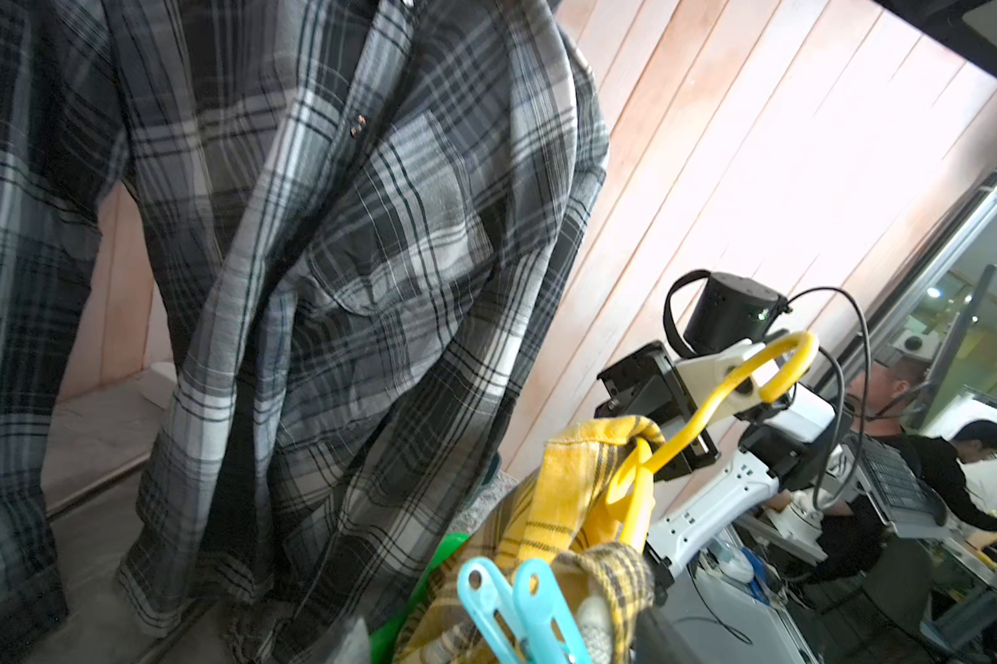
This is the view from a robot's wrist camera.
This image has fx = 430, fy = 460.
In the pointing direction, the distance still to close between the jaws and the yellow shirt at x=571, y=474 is 0.14 m.
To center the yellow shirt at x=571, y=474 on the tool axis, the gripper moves 0.04 m right and 0.07 m down.
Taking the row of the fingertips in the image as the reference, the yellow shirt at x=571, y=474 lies above it.
